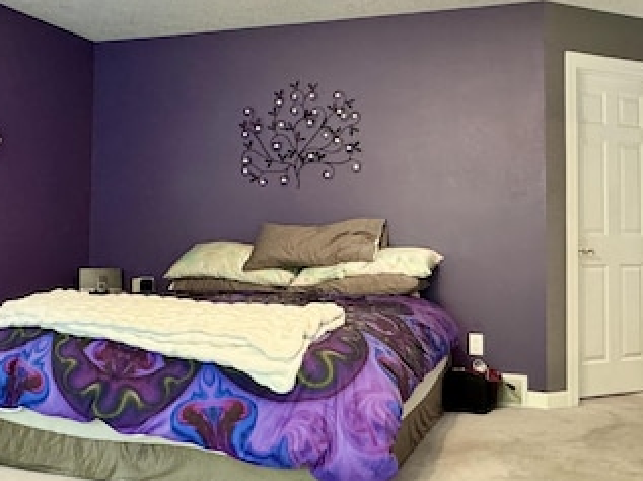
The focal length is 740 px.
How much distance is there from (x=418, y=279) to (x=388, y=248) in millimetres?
304

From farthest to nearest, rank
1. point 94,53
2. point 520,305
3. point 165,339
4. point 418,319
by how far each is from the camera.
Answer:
1. point 94,53
2. point 520,305
3. point 418,319
4. point 165,339

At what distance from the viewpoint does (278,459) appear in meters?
2.56

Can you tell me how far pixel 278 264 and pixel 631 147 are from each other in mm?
2306

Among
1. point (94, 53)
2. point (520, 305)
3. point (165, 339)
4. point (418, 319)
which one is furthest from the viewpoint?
point (94, 53)

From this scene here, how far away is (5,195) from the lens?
14.8 feet

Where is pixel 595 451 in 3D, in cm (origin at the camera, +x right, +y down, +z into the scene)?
(121, 93, 342)

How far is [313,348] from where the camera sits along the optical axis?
2692mm

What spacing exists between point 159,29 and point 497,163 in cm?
243

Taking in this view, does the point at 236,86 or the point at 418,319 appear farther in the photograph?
the point at 236,86

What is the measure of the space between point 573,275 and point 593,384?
0.68 meters

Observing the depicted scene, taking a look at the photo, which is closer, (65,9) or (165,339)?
(165,339)

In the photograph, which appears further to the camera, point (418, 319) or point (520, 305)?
point (520, 305)

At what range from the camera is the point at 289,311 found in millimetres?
2955

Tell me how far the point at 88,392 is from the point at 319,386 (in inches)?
35.1

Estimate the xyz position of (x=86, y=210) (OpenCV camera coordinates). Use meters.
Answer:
(-1.70, -0.23, 5.31)

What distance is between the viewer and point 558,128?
171 inches

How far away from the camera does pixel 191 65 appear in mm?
5076

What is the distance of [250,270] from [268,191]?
685 mm

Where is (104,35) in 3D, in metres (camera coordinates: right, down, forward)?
(-1.53, -1.45, 5.12)

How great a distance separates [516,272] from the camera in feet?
14.3

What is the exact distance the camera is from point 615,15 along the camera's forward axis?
4469 millimetres

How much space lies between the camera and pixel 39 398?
2.87m
